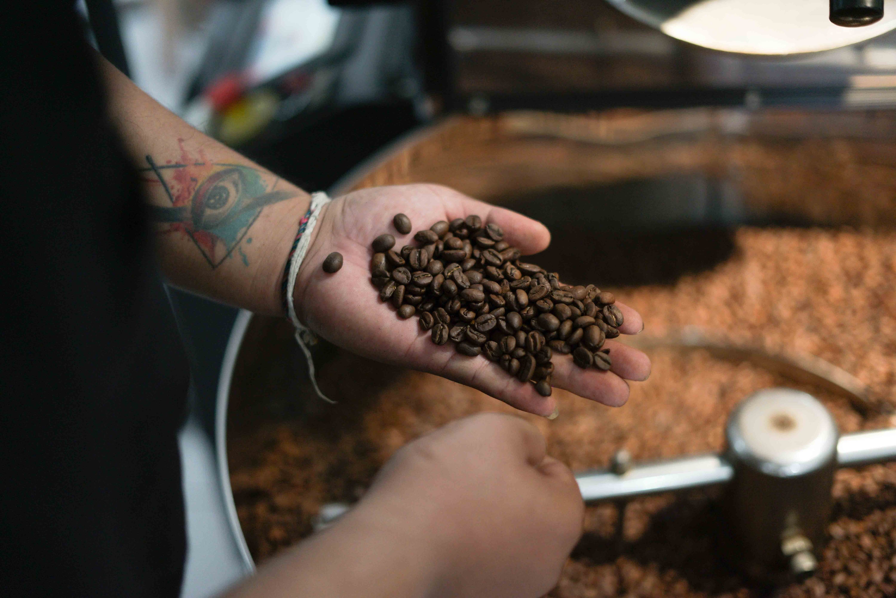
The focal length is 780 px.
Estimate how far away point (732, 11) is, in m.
0.40
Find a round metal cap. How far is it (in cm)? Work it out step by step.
Location: (782, 432)
Endpoints: (728, 426), (837, 439)
Apparent size = sqrt((837 - 728)^2 + (439 - 426)^2) = 110 px
Physical size ≈ 6.2 cm
Distance from the camera = focal length * physical size / apparent size = 780 * 6.2 / 110 = 44.0 cm
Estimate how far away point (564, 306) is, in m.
0.40
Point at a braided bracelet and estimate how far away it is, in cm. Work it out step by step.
Location: (291, 275)
Endpoints: (313, 194), (318, 395)
Apparent size = sqrt((318 - 313)^2 + (395 - 194)^2) = 201 px
Physical size ≈ 11.8 cm
Distance from the camera = focal length * physical size / apparent size = 780 * 11.8 / 201 = 45.8 cm
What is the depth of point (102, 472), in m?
0.31
